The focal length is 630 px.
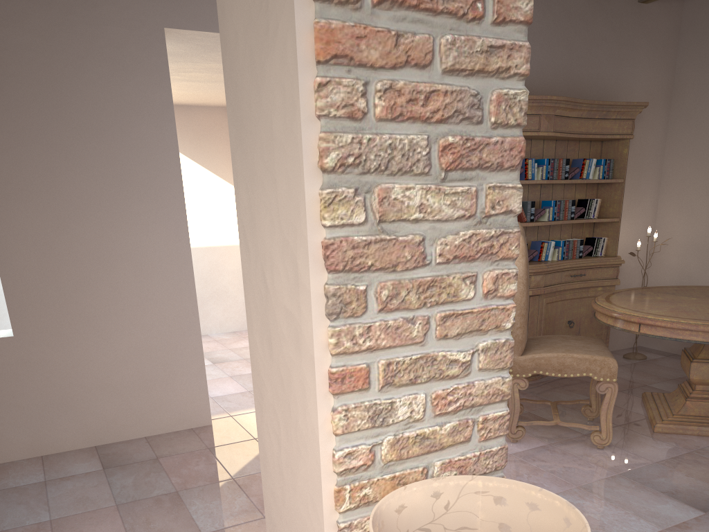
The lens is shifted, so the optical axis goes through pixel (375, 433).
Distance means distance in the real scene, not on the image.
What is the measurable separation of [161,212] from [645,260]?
418cm

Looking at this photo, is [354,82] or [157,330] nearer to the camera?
[354,82]

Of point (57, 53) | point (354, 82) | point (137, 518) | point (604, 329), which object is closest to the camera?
point (354, 82)

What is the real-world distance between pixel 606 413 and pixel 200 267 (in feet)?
15.5

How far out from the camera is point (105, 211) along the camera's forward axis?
345 centimetres

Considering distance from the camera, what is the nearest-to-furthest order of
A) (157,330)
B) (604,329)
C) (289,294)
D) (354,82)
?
(354,82)
(289,294)
(157,330)
(604,329)

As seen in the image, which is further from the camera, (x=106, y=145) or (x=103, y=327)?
(x=103, y=327)

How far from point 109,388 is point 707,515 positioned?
328cm

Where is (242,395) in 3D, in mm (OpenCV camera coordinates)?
(-1001, -290, 4718)

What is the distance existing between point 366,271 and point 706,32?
5.34m

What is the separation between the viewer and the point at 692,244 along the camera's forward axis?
17.3ft

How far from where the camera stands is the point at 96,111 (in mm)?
3293

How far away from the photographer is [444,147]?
1107mm

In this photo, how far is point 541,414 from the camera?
4164mm

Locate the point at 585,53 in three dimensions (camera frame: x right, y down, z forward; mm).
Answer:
(1554, -2816, 4652)

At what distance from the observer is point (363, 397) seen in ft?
3.91

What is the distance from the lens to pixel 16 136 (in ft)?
10.4

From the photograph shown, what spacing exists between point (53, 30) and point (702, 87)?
15.2ft

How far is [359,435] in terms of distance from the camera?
3.97 ft

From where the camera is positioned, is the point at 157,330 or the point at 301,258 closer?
the point at 301,258

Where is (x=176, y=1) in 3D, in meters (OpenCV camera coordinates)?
(-1.05, -2.29, 3.32)

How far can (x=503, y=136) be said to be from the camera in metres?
1.16

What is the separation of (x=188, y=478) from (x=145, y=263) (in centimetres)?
130
